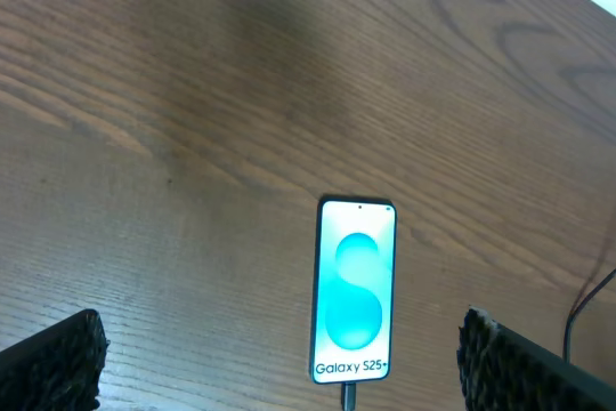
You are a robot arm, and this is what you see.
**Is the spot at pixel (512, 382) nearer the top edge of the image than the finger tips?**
No.

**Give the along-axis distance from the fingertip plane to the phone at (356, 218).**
21.6 cm.

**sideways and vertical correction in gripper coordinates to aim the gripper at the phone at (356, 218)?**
Right 5.9 cm; down 8.0 cm.

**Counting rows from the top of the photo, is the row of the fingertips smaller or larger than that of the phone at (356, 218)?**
Larger.

